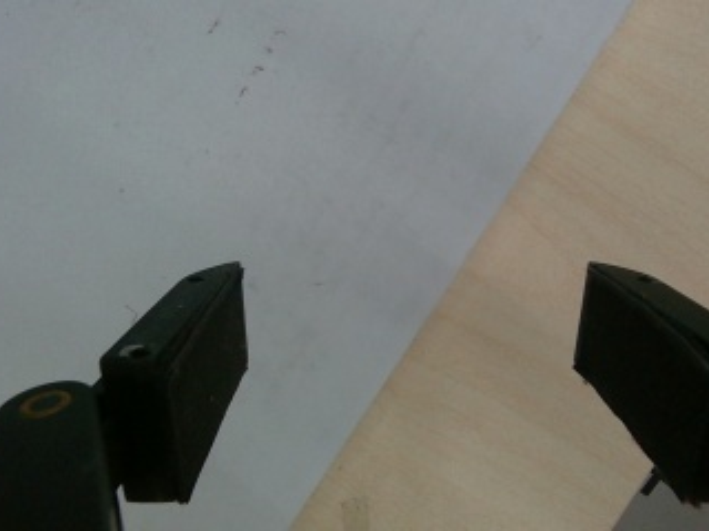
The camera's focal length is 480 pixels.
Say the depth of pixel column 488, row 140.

19.5 cm from the camera.

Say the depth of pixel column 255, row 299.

20.3 cm from the camera.

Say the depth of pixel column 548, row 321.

20.9 cm from the camera.

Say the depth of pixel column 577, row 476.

20.6 cm from the camera.

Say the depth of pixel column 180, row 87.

20.8 cm from the camera.

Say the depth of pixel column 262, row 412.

20.1 cm from the camera.

